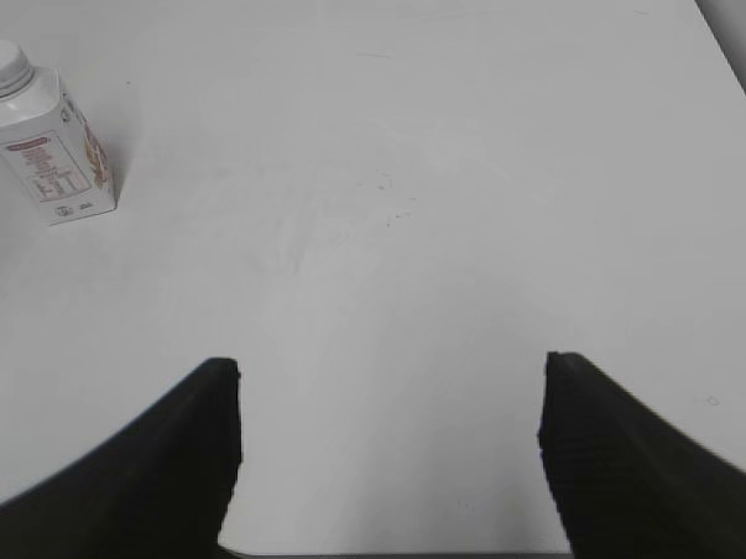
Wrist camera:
Estimate the left/right move needed to align the gripper with the cap seen at (12, 68).
Answer:
Left: 0.222 metres
In the wrist cam, what up/down offset separates the end effector's pointing axis from the cap seen at (12, 68)?
Answer:
Up: 0.034 metres
would 0.2 metres of forward travel leave the gripper short of the cap seen at (12, 68)
Answer:
Yes
